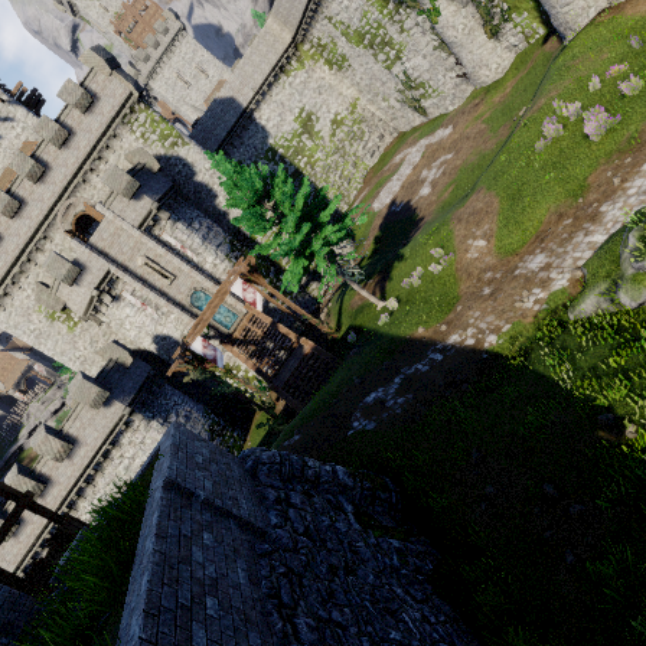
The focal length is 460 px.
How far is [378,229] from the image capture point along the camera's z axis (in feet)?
117

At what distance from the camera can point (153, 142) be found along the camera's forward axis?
3547cm

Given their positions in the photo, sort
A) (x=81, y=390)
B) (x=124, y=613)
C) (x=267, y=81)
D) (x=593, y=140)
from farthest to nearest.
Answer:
(x=267, y=81) → (x=81, y=390) → (x=593, y=140) → (x=124, y=613)

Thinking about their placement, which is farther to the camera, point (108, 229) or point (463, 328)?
point (108, 229)

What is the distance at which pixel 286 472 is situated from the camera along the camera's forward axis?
424 inches

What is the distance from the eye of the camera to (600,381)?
34.0 feet

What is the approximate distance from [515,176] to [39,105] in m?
48.2

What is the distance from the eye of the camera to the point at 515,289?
16.7 metres

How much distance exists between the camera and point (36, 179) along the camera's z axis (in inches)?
1296

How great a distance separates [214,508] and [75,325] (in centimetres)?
3219

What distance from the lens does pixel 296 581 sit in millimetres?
6560

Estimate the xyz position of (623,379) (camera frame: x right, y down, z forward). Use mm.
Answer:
(6405, 1267, 9978)

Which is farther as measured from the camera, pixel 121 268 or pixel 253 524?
pixel 121 268

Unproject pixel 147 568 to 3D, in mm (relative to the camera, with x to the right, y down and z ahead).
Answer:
(-2025, 2842, 5001)

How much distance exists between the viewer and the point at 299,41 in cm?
4531

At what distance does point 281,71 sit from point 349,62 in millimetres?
6480

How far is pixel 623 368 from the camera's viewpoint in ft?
34.0

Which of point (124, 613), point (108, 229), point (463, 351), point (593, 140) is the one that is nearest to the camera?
point (124, 613)

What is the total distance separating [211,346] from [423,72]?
1156 inches

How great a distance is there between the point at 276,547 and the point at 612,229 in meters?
14.0

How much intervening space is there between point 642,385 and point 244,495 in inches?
330

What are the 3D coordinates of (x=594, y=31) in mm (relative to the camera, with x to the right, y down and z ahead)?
(12224, -13016, 22665)
